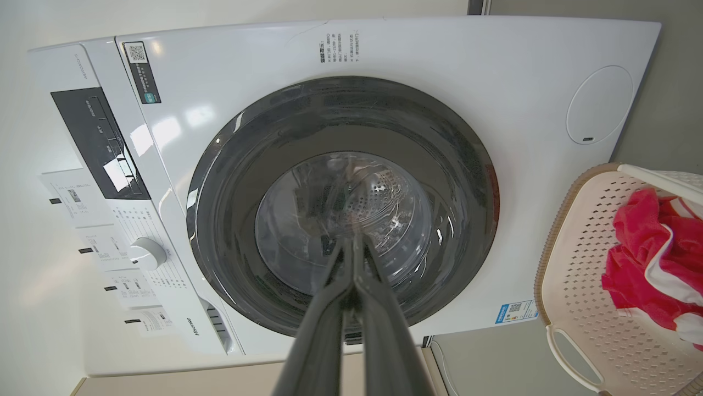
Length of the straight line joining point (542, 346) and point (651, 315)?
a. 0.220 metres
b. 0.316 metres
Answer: b. 0.316 metres
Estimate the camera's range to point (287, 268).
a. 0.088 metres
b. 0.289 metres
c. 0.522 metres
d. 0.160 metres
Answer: c. 0.522 metres
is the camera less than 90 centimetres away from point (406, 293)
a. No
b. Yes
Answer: b. Yes
